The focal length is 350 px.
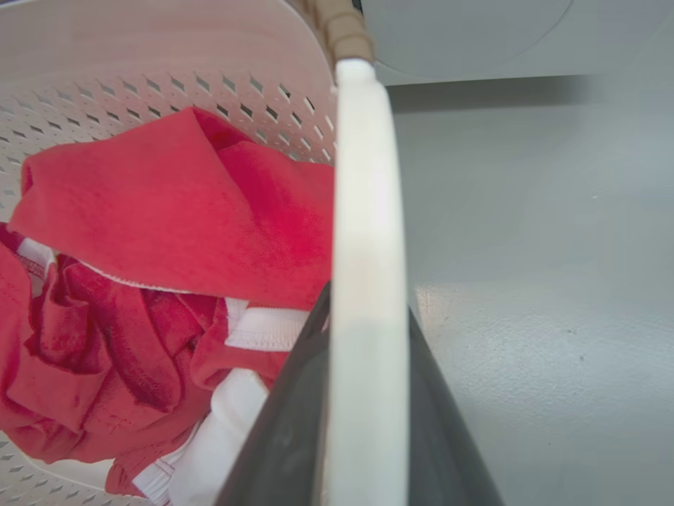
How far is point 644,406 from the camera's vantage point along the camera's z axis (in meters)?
0.165

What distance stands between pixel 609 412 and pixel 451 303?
0.106 m

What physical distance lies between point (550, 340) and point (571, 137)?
0.139 metres

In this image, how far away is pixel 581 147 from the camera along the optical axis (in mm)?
221

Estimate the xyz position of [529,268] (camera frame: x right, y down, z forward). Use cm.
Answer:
(12.1, 0.9, 20.8)

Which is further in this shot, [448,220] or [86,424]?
[448,220]

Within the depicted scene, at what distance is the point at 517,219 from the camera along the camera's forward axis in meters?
0.219

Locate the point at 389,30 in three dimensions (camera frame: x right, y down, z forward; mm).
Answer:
(28, -118, 190)

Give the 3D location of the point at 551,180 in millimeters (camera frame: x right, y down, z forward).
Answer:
(143, -49, 220)

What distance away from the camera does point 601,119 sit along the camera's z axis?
0.222 m

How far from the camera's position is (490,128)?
243 mm

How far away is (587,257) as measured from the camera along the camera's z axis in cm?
19.9

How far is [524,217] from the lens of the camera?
218 mm

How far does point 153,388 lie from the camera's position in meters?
0.145

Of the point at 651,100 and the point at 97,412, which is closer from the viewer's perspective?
the point at 97,412

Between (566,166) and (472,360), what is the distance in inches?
5.69

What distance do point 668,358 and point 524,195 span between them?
127mm

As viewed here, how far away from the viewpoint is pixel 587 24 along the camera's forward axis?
17.6cm

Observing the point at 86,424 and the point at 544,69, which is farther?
the point at 544,69

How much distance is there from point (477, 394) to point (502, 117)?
192 millimetres

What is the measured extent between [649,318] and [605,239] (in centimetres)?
5.3
